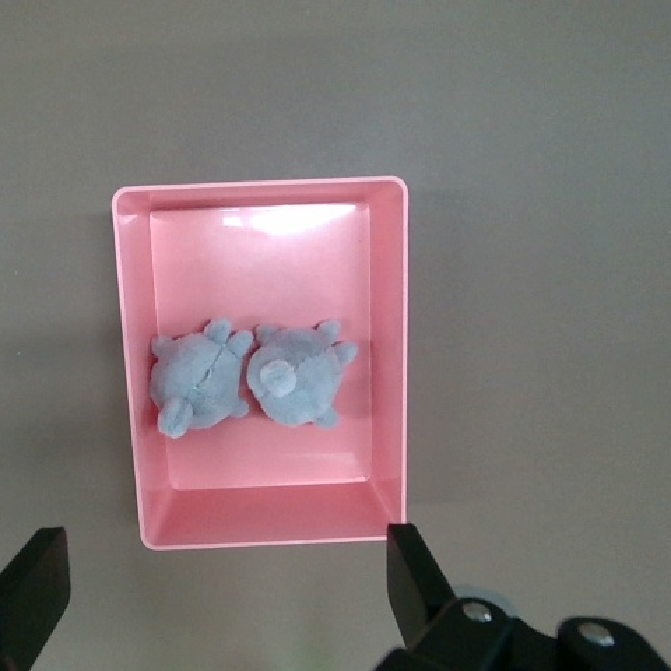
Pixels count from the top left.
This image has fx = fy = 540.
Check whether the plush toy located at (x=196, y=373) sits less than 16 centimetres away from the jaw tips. no
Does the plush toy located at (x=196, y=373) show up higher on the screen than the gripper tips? yes
